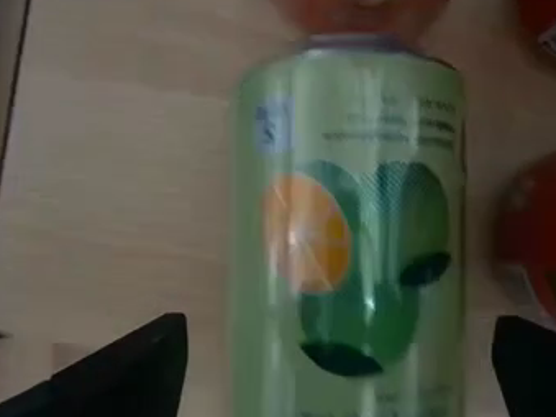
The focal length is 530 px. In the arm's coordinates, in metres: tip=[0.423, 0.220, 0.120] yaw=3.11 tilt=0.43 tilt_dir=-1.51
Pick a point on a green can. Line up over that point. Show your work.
Green can: at (348, 261)
Where the gripper would land: (345, 338)
Offset right in the image ≈ 0.000 m
Offset up in the image ≈ 0.017 m
Image right, in the arm's axes = (cos(yaw), sin(yaw)) = (cos(3.11), sin(3.11)) = (-1.000, 0.032)
Image up, in the arm's axes = (-sin(yaw), cos(yaw)) = (-0.032, -1.000)
Move = offset right · image right + offset up · image up = 0.000 · (-1.000, 0.032) + 0.017 · (-0.032, -1.000) = (-0.001, -0.017) m
Goal = tip + move = (0.423, 0.220) + (-0.001, -0.017) = (0.422, 0.203) m
Distance to move = √((-0.001)² + (-0.017)²) = 0.017 m
Lined up before the move (within 0.02 m)? 0.017 < 0.02, so yes
